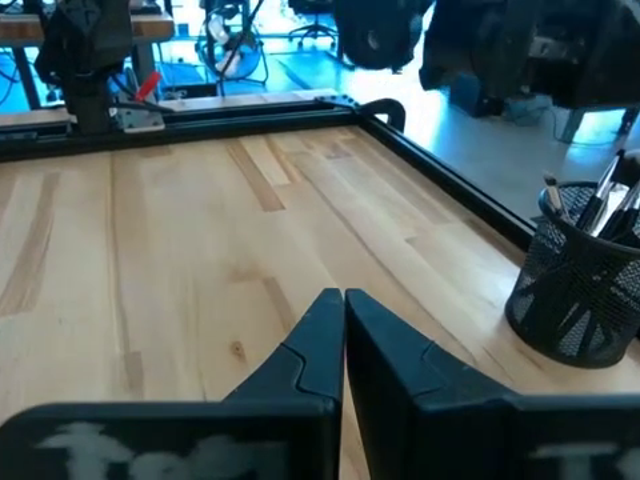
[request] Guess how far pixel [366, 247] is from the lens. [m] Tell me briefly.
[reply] From the viewpoint of this photo, pixel [366, 247] is 0.394 m away.
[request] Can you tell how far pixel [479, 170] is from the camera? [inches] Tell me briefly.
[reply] The camera is separated from pixel [479, 170] by 99.3 in.
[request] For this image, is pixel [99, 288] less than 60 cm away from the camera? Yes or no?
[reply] Yes
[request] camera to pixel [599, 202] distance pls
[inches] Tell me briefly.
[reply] Along the camera's viewing axis, pixel [599, 202] is 11.5 in out.
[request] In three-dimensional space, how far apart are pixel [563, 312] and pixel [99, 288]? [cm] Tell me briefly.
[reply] distance from pixel [563, 312] to pixel [99, 288] is roughly 33.1 cm
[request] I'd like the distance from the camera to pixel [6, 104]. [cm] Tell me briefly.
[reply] Pixel [6, 104] lies at roughly 181.7 cm from the camera.
